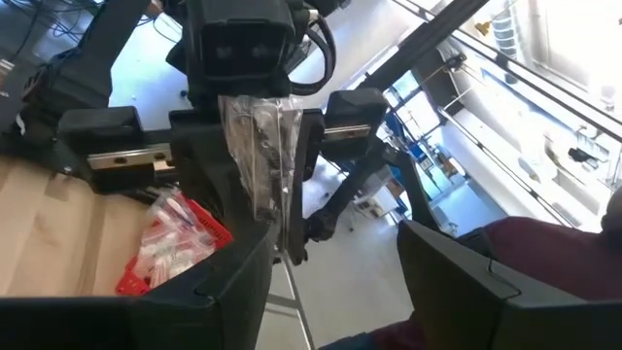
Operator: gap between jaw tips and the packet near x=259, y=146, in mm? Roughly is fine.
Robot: 57 mm.
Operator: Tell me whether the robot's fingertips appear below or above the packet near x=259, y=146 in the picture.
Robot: Below.
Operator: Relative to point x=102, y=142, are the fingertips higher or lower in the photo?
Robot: Lower.
